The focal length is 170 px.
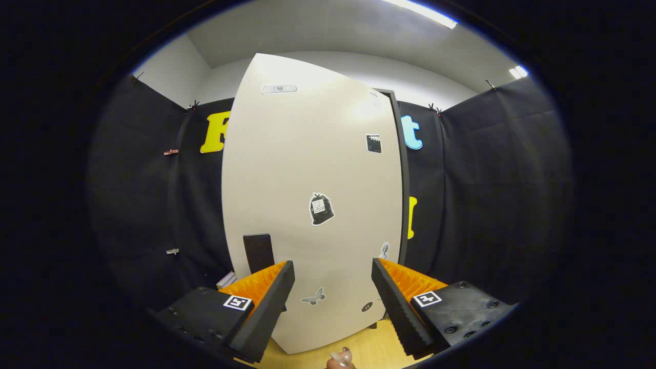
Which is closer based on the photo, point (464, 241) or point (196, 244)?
point (196, 244)

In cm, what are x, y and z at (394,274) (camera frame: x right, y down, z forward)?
(4.9, 7.5, 11.1)

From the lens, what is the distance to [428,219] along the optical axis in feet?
3.05

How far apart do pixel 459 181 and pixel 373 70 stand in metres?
1.06

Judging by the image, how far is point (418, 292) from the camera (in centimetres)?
7.7

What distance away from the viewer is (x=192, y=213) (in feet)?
2.17

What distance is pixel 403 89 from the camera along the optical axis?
2.995 feet

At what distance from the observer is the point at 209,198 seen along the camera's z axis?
70.5 centimetres

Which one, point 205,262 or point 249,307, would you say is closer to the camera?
point 249,307

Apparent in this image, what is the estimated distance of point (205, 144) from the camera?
700 mm

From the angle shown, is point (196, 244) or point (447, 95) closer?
point (196, 244)

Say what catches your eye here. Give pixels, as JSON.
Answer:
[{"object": "pale wooden floor", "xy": [371, 348]}, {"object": "dark rectangular block", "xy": [258, 252]}]

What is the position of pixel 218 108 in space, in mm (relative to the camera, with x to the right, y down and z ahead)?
(-677, -566, 709)

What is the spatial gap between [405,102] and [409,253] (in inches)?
44.97

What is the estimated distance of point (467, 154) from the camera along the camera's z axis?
74.6 centimetres

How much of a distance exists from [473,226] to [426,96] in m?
1.09

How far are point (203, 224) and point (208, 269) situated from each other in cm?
30.0

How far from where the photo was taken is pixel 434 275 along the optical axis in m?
0.91
